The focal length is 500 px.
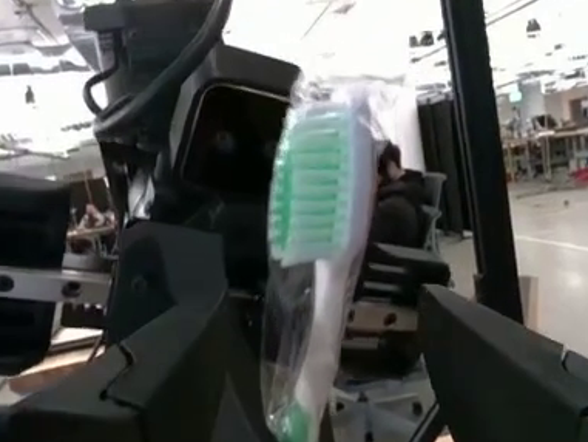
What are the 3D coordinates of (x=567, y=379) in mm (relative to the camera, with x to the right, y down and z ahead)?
(36, 21, 66)

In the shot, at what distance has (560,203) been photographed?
18.483 feet

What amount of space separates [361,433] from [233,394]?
209.0 cm

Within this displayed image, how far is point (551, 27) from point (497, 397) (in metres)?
6.209

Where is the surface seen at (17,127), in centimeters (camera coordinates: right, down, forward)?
(-289.5, -97.7, 515.1)

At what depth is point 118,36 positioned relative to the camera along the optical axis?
0.218 m

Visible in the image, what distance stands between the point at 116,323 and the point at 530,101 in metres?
6.136

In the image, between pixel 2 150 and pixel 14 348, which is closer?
pixel 14 348

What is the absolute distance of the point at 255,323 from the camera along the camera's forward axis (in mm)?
175

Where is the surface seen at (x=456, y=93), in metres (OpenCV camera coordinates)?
(0.178, -0.140, 0.555)

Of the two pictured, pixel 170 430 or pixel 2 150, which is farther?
pixel 2 150

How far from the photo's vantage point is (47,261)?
0.159m

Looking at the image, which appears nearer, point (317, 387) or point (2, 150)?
point (317, 387)

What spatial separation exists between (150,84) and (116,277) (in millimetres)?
101

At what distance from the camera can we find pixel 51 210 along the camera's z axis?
0.155 meters

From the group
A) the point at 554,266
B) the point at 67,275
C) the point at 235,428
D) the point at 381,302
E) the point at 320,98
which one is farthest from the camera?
the point at 554,266

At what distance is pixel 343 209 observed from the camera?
0.279 feet

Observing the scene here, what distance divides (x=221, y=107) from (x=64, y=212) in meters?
0.062

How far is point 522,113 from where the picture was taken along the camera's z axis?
554.2 centimetres

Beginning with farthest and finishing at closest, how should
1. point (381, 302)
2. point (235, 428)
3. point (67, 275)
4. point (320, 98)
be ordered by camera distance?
point (381, 302)
point (67, 275)
point (235, 428)
point (320, 98)

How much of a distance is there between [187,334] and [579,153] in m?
6.441

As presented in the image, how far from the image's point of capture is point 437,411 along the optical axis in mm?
577

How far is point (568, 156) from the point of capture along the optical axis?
5.614m
